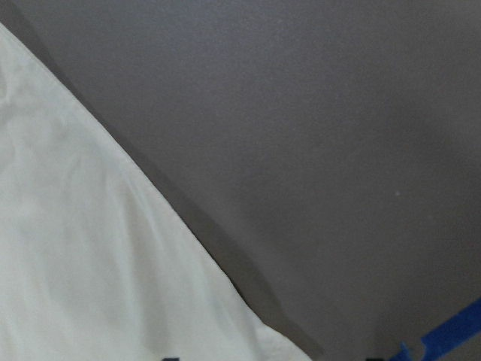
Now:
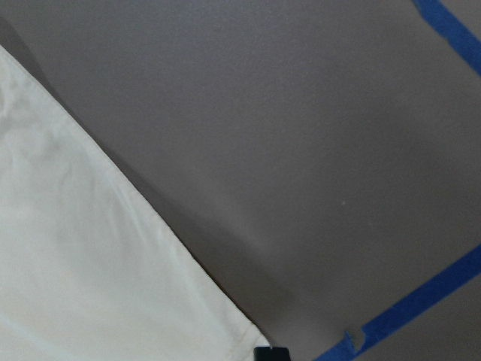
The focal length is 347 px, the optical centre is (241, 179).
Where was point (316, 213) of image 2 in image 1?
[364, 205]
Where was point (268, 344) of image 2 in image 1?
[309, 358]
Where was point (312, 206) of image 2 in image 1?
[359, 198]
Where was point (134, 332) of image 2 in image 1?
[151, 345]
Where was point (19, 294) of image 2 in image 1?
[21, 301]
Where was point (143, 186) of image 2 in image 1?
[161, 178]
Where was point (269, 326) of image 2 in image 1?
[309, 337]
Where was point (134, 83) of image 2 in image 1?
[151, 63]
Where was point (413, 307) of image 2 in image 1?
out of view
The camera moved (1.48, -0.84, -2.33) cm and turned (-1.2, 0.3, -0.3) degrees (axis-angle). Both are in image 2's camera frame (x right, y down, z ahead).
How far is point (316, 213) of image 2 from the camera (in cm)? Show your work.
In image 1: (364, 205)
Lens distortion: small
With the camera's turn undone = (364, 205) rotated by (1.2, -0.3, 0.3) degrees = (362, 198)
Shift in x = 362 − 316 = 46 px
Pixels from centre = 362 − 241 = 121 px
Depth = (focal length × move right − pixels from centre × move ahead) ÷ shift = (347 × 1.48 − 121 × (-2.33)) ÷ 46 = (513.56 − (-281.93)) ÷ 46 = 795.49 ÷ 46 = 17.3 cm
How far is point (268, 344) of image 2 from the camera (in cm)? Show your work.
In image 1: (309, 358)
Lens distortion: small
With the camera's turn undone = (309, 358) rotated by (1.2, -0.3, 0.3) degrees = (306, 349)
Shift in x = 306 − 268 = 38 px
Pixels from centre = 306 − 241 = 65 px
Depth = (focal length × move right − pixels from centre × move ahead) ÷ shift = (347 × 1.48 − 65 × (-2.33)) ÷ 38 = (513.56 − (-151.45)) ÷ 38 = 665.01 ÷ 38 = 17.5 cm
